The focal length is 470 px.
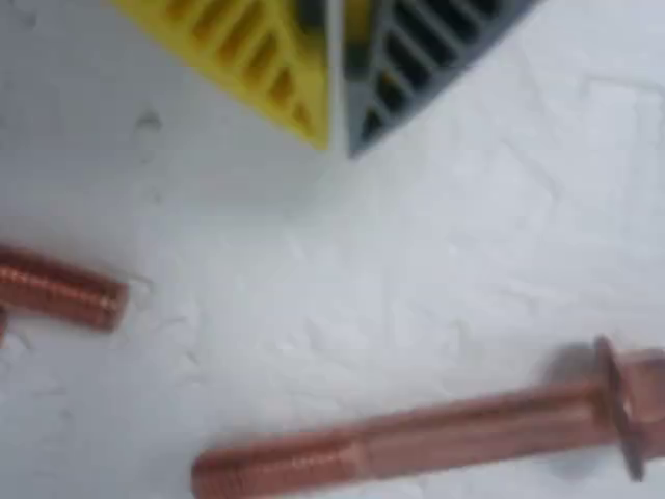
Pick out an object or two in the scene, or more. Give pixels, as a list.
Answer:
- long bolt (416, 446)

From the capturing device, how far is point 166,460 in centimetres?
13.4

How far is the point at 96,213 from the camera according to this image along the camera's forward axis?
0.140 meters
